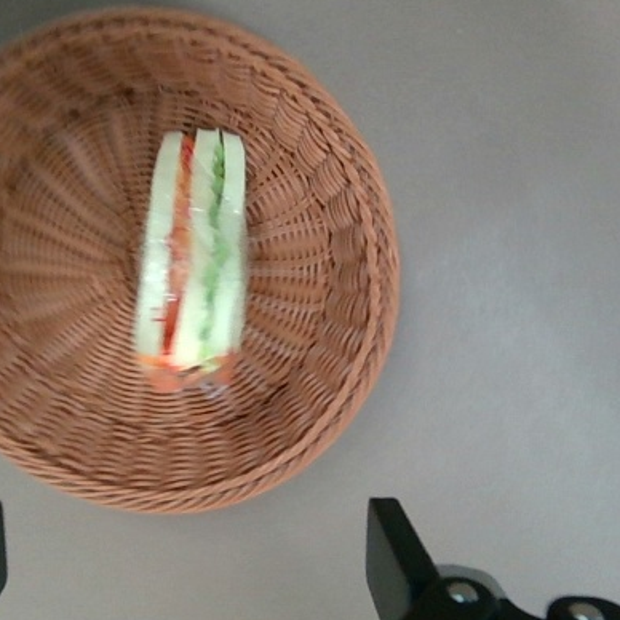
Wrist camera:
If I flick the basket at <82, 264> sideways toward whichever left-or-right border of the image is closest, does it go left or right? -> Left.
If the image were rotated a full 360 degrees, which side would the sandwich be on, right or left? -> Left.
